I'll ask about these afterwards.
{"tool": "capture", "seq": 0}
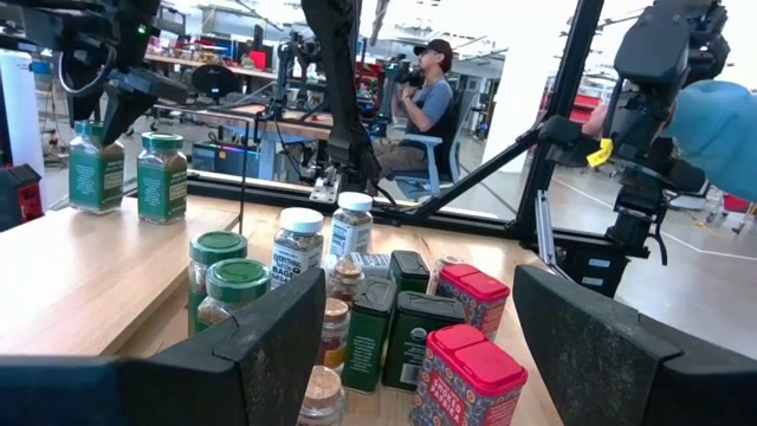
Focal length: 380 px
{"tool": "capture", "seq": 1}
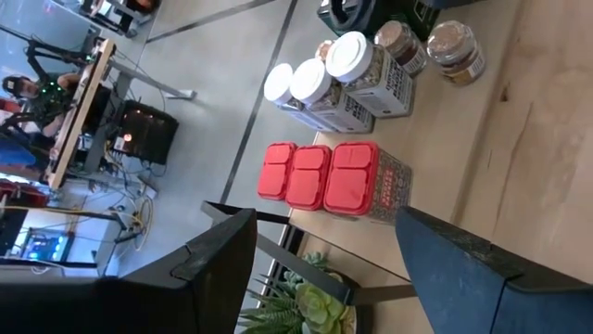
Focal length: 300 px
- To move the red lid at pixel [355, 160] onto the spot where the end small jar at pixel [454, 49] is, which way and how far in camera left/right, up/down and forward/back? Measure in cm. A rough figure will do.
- right by 9 centimetres, up by 10 centimetres, back by 0 centimetres
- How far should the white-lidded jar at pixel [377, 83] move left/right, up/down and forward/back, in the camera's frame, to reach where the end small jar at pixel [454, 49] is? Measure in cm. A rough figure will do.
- right by 6 centimetres, up by 2 centimetres, back by 2 centimetres
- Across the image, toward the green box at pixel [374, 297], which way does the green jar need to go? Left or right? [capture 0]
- right
